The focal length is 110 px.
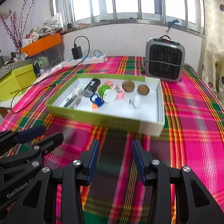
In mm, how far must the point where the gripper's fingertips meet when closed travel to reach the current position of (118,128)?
53

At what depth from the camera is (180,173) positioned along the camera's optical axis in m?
0.059

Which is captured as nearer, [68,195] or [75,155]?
[68,195]

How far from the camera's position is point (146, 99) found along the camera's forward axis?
0.234 m

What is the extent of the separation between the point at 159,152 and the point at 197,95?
0.231 meters

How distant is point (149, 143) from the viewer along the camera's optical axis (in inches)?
6.26

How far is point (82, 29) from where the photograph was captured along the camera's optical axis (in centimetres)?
49.1

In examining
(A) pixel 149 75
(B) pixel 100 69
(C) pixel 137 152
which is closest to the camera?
(C) pixel 137 152

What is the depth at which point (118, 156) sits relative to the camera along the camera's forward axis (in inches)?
5.90

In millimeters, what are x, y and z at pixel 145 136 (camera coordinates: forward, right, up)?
(168, 56, -40)

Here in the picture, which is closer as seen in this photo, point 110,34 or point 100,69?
point 100,69

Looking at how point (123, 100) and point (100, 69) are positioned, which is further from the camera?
point (100, 69)

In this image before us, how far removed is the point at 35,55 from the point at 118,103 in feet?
2.030

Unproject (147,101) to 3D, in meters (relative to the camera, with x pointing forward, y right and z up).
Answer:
(0.230, 0.081, 0.025)

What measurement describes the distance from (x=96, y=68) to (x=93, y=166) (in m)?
0.394

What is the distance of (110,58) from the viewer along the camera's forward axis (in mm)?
499

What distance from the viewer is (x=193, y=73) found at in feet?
1.169

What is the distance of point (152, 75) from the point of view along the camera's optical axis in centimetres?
28.6

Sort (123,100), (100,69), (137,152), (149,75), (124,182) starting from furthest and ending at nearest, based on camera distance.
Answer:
(100,69) → (149,75) → (123,100) → (124,182) → (137,152)

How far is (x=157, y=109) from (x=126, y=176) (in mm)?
146

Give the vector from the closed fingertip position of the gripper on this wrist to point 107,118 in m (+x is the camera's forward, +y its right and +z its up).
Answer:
(0.039, -0.012, 0.032)

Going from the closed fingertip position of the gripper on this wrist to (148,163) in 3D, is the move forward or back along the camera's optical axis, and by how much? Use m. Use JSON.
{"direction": "back", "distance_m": 0.054}

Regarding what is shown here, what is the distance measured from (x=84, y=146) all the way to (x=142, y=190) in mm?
113

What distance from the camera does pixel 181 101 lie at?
0.223 meters

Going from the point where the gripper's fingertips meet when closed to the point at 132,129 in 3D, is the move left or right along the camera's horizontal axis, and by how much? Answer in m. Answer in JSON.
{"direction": "right", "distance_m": 0.030}

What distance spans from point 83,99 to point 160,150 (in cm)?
20.5

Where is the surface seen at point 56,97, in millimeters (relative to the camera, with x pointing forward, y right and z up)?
(235, -136, 36)
